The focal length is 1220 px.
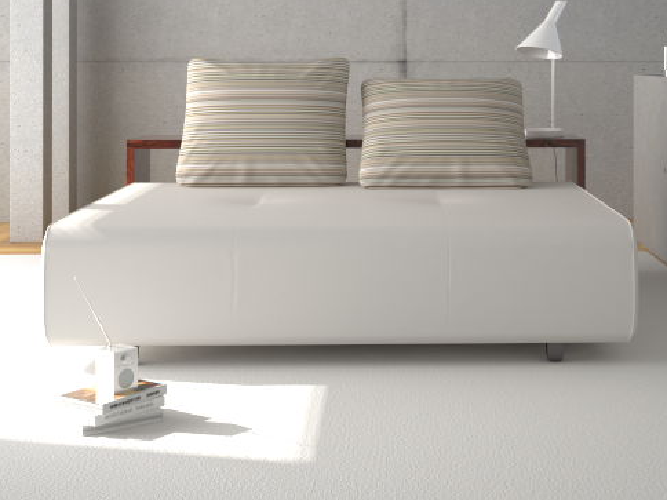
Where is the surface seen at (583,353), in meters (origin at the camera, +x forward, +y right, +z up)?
(4.68, 0.95, -0.39)

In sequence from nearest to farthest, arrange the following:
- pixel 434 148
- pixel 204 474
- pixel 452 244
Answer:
1. pixel 204 474
2. pixel 452 244
3. pixel 434 148

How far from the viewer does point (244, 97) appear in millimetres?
5792

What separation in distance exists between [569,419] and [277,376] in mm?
1092

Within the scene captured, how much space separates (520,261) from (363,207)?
31.0 inches

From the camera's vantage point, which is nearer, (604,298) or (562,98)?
(604,298)

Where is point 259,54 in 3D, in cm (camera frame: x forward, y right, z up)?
(830, -51, 133)

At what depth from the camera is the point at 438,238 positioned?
14.5 feet

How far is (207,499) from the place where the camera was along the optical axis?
3277 millimetres

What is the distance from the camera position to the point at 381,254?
4438 millimetres

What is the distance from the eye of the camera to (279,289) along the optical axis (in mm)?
4474

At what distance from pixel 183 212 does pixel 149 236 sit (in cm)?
36

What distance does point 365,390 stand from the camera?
424 centimetres

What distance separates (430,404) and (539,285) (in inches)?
26.4

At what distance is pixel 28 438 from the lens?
380 centimetres

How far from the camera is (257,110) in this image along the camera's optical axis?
18.9 feet

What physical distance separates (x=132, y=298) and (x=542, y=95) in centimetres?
450

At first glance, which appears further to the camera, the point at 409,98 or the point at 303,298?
the point at 409,98

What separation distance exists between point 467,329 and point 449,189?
1228 mm

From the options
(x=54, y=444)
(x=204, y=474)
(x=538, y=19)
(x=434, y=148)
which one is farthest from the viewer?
(x=538, y=19)

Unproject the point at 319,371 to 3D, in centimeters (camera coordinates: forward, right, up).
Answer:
(450, -5, -42)

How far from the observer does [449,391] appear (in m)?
4.20

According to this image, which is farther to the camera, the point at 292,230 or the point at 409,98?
the point at 409,98
